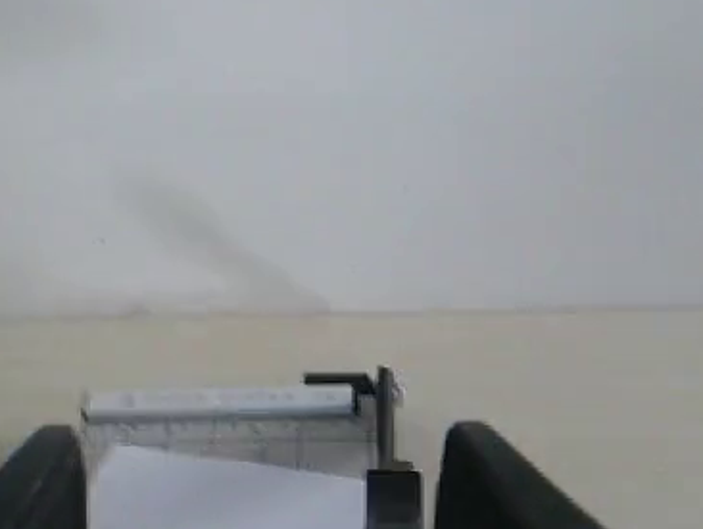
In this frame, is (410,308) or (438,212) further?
(410,308)

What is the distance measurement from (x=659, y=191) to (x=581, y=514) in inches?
23.28

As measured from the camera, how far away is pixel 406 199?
0.668m

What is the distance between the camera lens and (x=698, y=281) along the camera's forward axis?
2.273 ft

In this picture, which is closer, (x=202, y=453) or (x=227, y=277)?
(x=202, y=453)

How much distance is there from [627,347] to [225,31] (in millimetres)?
341

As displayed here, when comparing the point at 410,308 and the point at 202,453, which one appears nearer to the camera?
the point at 202,453

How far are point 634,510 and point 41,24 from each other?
467 millimetres

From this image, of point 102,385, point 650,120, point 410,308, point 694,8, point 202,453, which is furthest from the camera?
point 410,308

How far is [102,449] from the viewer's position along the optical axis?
55.4 centimetres

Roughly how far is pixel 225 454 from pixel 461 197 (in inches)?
9.75

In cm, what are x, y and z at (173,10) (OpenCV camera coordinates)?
(-11.4, -16.3, 59.9)

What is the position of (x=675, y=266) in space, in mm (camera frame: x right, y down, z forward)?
(224, 1, 687)

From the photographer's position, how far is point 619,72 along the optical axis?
1.998 feet

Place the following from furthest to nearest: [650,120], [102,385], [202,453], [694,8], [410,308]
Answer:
1. [410,308]
2. [102,385]
3. [650,120]
4. [694,8]
5. [202,453]

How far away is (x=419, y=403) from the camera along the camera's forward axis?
62.8 cm

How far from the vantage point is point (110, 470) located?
0.539 meters

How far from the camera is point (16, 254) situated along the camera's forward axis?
714mm

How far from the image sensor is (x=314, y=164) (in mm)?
656

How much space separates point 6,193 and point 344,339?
27.2 cm

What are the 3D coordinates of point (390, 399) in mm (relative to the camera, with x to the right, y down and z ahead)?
(23, 79, 562)

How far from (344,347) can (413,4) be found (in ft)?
0.804

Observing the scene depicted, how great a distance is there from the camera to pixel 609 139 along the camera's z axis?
635 millimetres
